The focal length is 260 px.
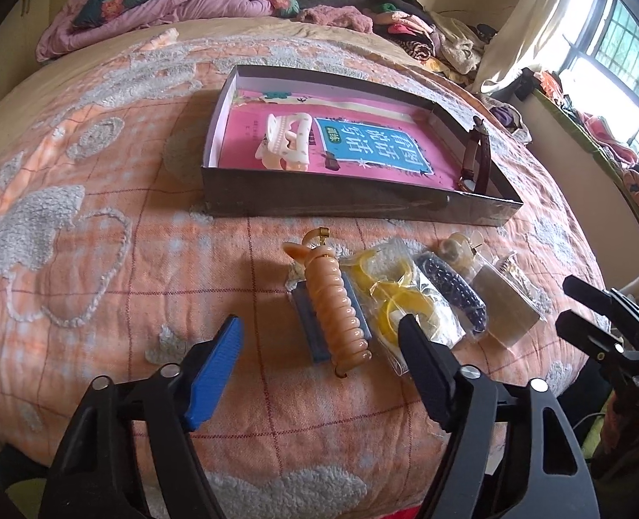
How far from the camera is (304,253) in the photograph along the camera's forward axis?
137 millimetres

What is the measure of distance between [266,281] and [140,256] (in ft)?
0.267

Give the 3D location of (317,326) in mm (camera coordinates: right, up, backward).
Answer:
(-1, -33, -128)

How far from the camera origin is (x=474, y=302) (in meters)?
0.152

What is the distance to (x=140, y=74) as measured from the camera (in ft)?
0.924

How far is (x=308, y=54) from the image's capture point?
46.2cm

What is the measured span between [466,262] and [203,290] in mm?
187

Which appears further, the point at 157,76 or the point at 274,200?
the point at 157,76

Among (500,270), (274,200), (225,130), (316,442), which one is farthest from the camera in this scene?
(225,130)

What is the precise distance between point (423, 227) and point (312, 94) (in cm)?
23.4

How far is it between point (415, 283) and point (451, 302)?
0.111ft

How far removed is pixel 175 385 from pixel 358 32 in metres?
1.551

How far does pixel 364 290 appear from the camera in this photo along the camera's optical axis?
0.479 feet

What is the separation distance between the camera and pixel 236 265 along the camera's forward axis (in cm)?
15.0

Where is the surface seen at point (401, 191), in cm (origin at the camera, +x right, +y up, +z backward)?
(5.7, 4.7, -17.3)

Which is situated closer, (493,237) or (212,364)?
(212,364)

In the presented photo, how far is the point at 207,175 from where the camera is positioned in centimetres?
13.5

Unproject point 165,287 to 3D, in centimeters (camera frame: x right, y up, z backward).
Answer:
(-8.8, -1.7, -13.1)

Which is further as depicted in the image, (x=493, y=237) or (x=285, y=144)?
(x=493, y=237)

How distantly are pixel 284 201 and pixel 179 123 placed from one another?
0.539ft

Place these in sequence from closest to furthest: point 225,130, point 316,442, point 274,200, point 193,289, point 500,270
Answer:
point 316,442 < point 193,289 < point 274,200 < point 500,270 < point 225,130

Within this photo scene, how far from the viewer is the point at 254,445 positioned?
10.3cm

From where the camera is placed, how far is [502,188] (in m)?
0.241
